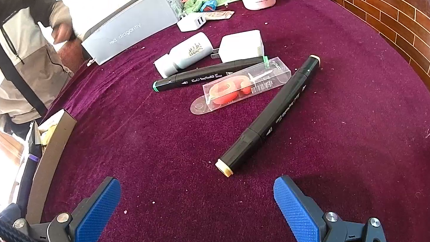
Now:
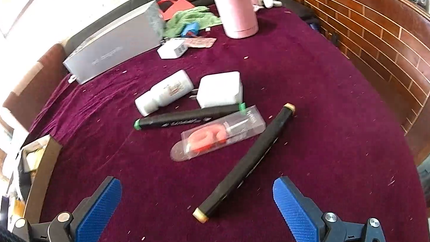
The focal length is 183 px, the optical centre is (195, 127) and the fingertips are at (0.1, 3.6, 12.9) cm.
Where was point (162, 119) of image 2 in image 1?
[182, 77]
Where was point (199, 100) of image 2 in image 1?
[219, 57]
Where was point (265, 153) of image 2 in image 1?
[294, 99]
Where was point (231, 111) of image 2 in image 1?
[254, 63]
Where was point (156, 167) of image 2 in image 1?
[174, 123]
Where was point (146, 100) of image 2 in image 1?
[164, 63]
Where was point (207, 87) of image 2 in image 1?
[228, 44]
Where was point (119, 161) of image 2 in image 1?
[135, 124]
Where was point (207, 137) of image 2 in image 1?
[229, 87]
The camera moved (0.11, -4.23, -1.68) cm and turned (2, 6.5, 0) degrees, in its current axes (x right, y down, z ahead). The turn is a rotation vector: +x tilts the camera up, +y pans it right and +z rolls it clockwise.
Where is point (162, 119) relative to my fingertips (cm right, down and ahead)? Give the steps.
Match in image 1: (182, 77)
Lens distortion: small
Corrected for the turn = (182, 77) rotated by (-2, -6.5, 0) degrees = (161, 83)
Disparity in y = 83 - 119 = -36 px
Pixels from centre = 83 - 127 = -44 px
Depth = (focal length * move down - pixels from centre * move ahead) / disparity = (183 * (-4.23) - (-44) * (-1.68)) / (-36) = (-774.09 - 73.92) / (-36) = -848.01 / (-36) = 23.6 cm
Right of the camera = (x - centre x) * depth / focal length = (162 - 195) * 23.6 / 183 = -4.3 cm
Down from the camera = (y - centre y) * depth / focal length = (119 - 127) * 23.6 / 183 = -1.0 cm
From the fingertips = (right, down, depth) - fingertips = (-4.3, -1.0, 23.6) - (0.1, 3.6, 12.9) = (-4.4, -4.6, 10.7) cm
Between the fingers? no
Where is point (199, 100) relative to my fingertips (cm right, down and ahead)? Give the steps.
Match in image 1: (219, 57)
Lens distortion: too large to triangulate
Estimated depth ~ 22.3 cm
Right of the camera = (x - centre x) * depth / focal length = (199 - 195) * 22.3 / 183 = 0.5 cm
Down from the camera = (y - centre y) * depth / focal length = (100 - 127) * 22.3 / 183 = -3.3 cm
From the fingertips = (right, down, depth) - fingertips = (0.5, -3.3, 22.3) - (0.1, 3.6, 12.9) = (0.4, -6.9, 9.4) cm
Between the fingers? no
